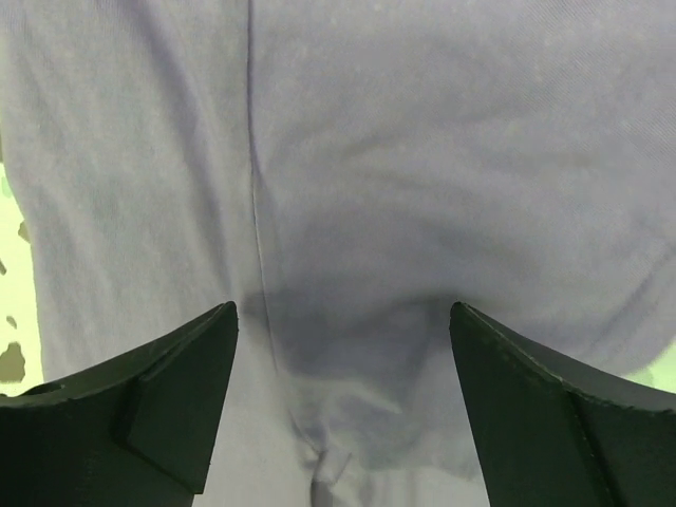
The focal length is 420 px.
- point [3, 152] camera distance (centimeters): 16.2
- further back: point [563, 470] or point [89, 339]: point [89, 339]
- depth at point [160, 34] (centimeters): 14.2
